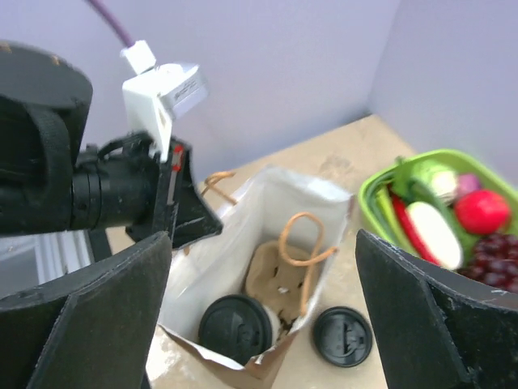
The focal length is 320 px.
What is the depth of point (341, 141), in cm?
78.1
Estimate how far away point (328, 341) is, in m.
0.506
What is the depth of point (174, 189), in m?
0.262
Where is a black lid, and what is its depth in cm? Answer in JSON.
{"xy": [342, 334], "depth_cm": 51.1}
